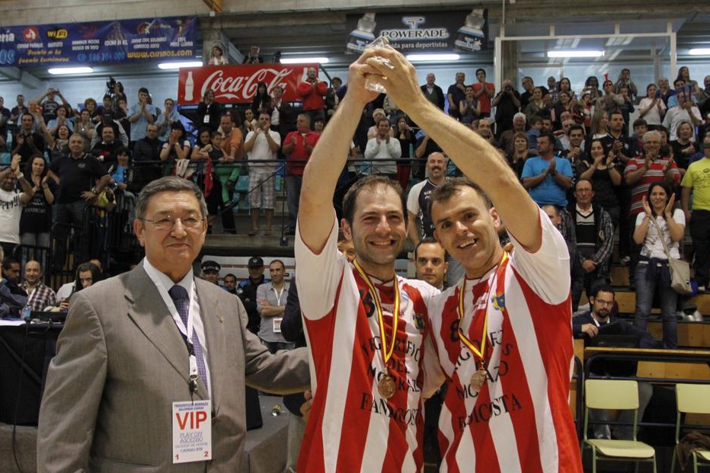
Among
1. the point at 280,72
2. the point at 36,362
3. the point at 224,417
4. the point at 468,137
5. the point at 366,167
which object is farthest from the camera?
the point at 280,72

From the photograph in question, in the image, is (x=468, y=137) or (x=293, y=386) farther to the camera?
(x=293, y=386)

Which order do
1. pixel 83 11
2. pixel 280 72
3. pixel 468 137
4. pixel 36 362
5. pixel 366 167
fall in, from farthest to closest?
pixel 83 11, pixel 280 72, pixel 366 167, pixel 36 362, pixel 468 137

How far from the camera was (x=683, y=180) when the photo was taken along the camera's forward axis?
8.13 m

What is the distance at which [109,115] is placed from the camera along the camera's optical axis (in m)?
12.6

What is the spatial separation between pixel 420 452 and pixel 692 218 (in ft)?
24.9

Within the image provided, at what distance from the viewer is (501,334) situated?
5.76 ft

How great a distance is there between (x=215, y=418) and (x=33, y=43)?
641 inches

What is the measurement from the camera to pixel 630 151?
9115 millimetres

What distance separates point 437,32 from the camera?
1422cm

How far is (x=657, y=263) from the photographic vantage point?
7316 mm

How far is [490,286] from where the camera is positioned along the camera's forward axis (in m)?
1.83

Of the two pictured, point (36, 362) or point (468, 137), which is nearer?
point (468, 137)

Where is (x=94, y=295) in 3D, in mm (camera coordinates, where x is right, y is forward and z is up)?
(-809, 1949, -182)

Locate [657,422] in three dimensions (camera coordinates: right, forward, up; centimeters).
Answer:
(298, 611, -183)

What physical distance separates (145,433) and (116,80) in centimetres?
1885

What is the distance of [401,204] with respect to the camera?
1.90m

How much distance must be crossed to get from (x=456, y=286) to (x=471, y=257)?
0.15 m

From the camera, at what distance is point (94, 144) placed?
451 inches

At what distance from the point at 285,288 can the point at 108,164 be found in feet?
14.5

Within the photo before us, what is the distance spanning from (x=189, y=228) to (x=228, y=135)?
907 cm

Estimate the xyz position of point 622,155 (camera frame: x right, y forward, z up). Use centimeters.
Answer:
(374, 882, 113)

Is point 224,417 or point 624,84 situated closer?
point 224,417
